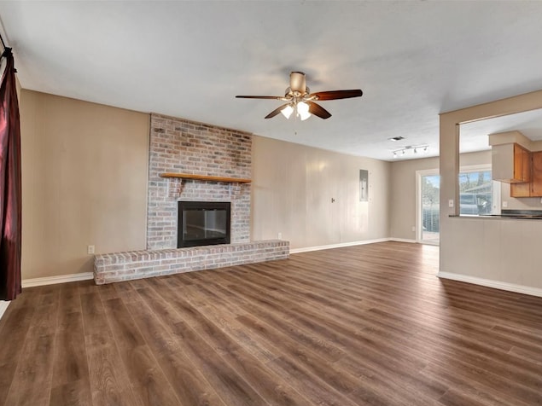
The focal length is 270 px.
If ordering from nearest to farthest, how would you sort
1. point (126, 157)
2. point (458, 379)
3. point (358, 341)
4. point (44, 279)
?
point (458, 379)
point (358, 341)
point (44, 279)
point (126, 157)

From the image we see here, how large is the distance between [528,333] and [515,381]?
920 mm

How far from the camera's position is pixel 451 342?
208 centimetres

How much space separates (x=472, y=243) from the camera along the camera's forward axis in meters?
3.86

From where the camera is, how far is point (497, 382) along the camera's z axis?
1.61 m

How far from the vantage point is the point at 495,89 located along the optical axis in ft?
10.9

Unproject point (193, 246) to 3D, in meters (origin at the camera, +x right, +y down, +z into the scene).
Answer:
(-1.36, 0.77, 4.73)

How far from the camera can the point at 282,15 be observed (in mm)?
2068

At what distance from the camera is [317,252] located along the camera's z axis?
6.31 meters

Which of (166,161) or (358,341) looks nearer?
(358,341)

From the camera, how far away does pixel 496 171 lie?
5.24 meters

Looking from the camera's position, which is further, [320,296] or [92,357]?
[320,296]

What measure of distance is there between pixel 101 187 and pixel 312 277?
3.39 metres

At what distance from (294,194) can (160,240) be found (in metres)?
3.09

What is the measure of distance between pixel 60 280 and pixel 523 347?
4.99 meters

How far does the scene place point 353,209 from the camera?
7.64 meters

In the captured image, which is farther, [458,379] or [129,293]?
[129,293]

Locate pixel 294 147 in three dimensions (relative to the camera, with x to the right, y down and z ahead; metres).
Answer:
(0.54, -1.28, 6.27)

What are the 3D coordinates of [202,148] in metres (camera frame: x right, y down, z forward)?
(-1.23, -0.98, 4.90)

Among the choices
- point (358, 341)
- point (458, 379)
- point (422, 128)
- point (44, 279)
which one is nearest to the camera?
point (458, 379)

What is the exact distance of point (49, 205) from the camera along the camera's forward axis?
3.61 metres

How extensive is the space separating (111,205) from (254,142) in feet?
9.56

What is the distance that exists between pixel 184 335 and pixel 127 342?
1.35 feet
